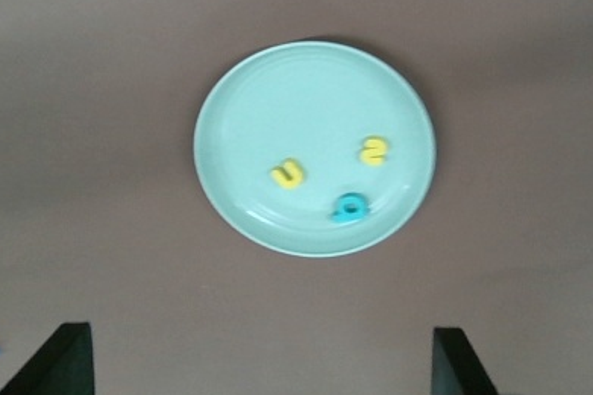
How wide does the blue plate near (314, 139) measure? 19.8 centimetres
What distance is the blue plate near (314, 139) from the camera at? 50.2 centimetres
